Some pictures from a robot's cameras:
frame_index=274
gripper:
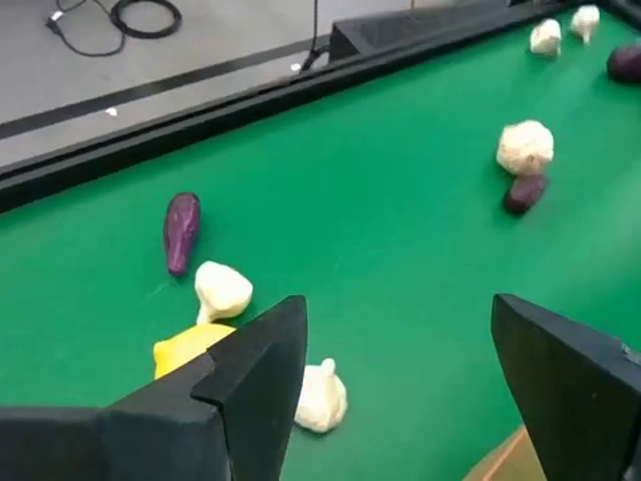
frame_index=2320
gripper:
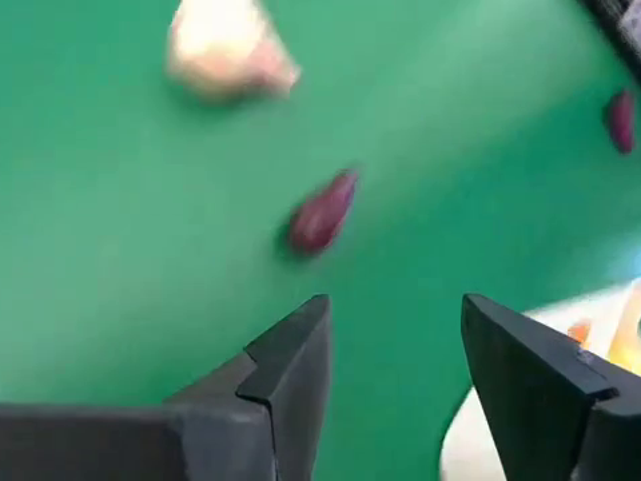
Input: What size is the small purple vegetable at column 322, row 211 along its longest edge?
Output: I make the small purple vegetable at column 322, row 211 about 4.4 cm.
